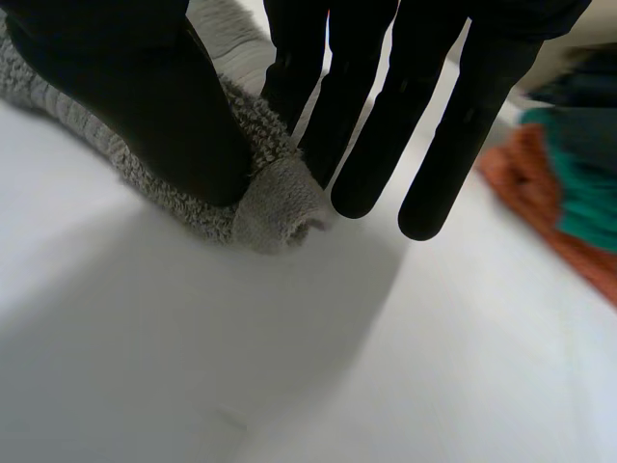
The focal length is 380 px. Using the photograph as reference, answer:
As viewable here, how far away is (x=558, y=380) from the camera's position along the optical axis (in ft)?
0.550

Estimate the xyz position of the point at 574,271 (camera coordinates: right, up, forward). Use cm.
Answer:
(18.0, -2.9, 25.2)

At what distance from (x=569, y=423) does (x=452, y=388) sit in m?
0.060

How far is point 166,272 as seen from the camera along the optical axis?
0.114 m

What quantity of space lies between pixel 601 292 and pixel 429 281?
0.154 meters

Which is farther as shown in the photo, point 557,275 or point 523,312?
point 557,275

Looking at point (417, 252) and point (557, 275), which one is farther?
point (557, 275)

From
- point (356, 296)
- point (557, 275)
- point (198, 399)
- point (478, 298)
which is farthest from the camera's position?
point (557, 275)

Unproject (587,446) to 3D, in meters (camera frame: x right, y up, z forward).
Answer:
(0.111, -0.085, 0.148)

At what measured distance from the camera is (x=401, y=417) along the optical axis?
0.387 feet

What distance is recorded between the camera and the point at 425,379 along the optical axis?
0.133 m

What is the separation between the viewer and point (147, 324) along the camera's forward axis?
103 mm

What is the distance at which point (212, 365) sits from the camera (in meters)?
0.104

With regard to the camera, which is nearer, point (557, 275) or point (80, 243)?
point (80, 243)

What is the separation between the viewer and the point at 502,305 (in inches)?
7.39

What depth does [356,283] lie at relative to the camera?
15.0 centimetres

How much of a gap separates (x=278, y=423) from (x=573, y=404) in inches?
5.45

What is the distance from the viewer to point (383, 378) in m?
0.125

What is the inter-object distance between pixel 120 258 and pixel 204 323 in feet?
0.102

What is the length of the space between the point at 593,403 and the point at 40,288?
21.8cm

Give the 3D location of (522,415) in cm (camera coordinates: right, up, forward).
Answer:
(8.2, -7.1, 14.3)

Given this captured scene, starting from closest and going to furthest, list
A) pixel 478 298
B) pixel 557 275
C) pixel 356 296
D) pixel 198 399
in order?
pixel 198 399 < pixel 356 296 < pixel 478 298 < pixel 557 275

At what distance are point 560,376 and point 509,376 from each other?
0.036 meters
